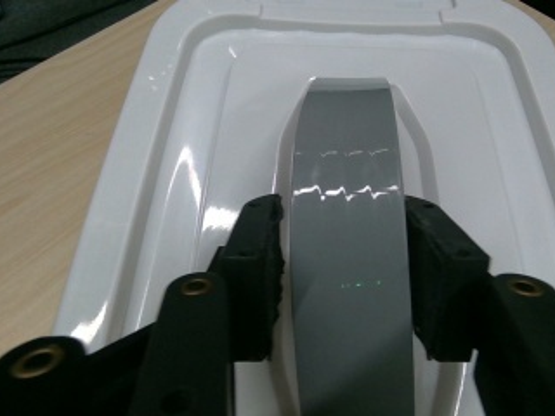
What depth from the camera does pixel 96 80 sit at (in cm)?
33.1

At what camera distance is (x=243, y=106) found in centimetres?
13.8

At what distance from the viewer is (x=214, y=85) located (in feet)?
0.47

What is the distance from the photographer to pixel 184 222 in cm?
10.9

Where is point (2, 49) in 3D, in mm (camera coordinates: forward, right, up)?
(1273, -877, 509)

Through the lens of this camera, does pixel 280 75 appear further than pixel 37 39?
No

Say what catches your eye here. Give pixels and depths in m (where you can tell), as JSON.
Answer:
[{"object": "grey handle", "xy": [347, 165]}, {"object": "white lid", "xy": [202, 130], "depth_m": 0.130}]

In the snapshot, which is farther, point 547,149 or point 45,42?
point 45,42

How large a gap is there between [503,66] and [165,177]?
14.4 centimetres

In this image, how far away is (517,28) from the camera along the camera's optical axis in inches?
6.10

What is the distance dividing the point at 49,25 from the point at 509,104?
1.56 metres

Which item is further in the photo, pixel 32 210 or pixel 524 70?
pixel 32 210

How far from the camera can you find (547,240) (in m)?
0.10

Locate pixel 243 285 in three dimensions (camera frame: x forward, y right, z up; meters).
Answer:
(0.074, -0.006, -0.015)

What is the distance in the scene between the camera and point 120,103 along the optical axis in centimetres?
31.9

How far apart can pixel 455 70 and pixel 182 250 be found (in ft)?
0.43

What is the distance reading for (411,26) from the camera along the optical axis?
0.16 m

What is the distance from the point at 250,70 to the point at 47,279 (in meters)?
0.20
